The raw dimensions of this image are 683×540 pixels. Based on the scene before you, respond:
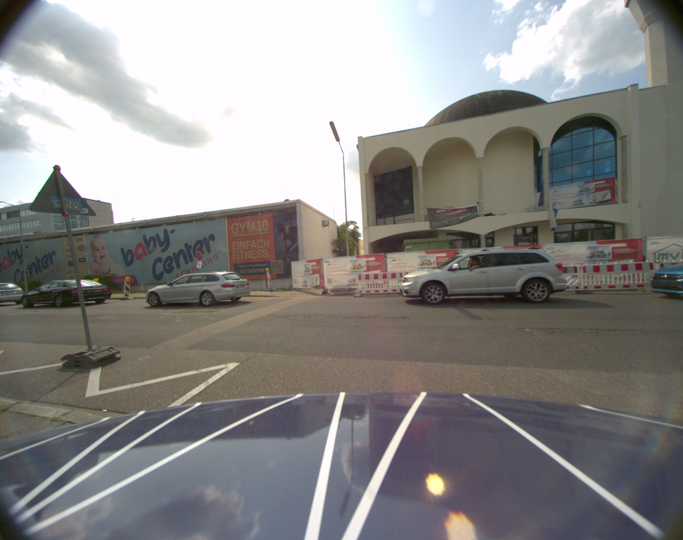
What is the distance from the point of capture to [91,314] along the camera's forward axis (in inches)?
406

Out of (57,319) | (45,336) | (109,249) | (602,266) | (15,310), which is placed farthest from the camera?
(109,249)

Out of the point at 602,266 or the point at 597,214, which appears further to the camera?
the point at 597,214

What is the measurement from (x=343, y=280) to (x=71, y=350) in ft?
32.7

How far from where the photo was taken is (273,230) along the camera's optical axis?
21922mm

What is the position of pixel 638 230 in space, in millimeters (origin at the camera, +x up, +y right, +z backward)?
(2745, 19162, -15530)

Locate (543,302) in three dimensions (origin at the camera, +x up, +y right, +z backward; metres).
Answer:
(-0.86, 5.83, -6.97)

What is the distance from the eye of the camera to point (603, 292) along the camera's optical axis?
29.0 ft

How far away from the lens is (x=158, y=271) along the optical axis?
2534 centimetres

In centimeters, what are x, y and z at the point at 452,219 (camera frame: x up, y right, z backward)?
(406, 841, -1838)

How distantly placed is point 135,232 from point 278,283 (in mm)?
17516

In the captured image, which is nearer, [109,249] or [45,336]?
[45,336]

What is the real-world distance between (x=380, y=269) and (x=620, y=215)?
17.0 meters

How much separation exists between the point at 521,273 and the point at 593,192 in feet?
54.7

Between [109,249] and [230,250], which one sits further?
[109,249]

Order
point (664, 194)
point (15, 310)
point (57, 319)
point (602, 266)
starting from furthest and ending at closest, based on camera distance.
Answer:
point (664, 194)
point (15, 310)
point (602, 266)
point (57, 319)

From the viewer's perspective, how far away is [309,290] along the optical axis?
1750cm

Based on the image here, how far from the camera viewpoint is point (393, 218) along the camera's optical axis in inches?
989

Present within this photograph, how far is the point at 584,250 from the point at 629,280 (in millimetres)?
2015

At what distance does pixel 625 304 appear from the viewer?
7.17m

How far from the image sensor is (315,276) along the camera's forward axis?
13892mm

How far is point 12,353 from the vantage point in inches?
218

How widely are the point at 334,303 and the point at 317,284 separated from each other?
4056 mm
